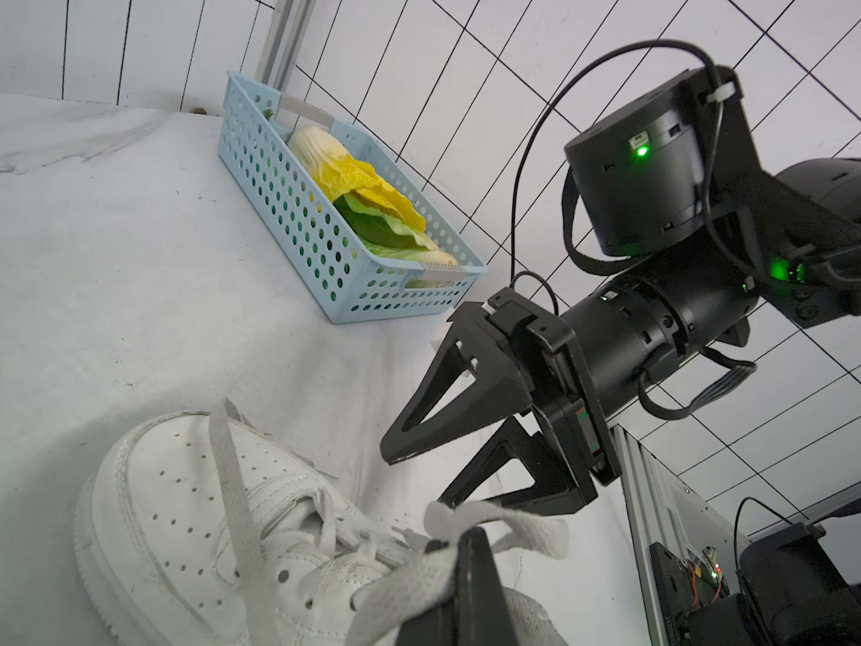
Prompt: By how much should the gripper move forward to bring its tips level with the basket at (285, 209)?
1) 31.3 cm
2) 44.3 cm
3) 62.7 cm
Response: 1)

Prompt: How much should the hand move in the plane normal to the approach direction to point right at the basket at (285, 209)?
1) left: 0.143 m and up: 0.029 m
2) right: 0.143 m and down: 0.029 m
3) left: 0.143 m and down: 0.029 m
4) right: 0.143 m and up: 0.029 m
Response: 1)

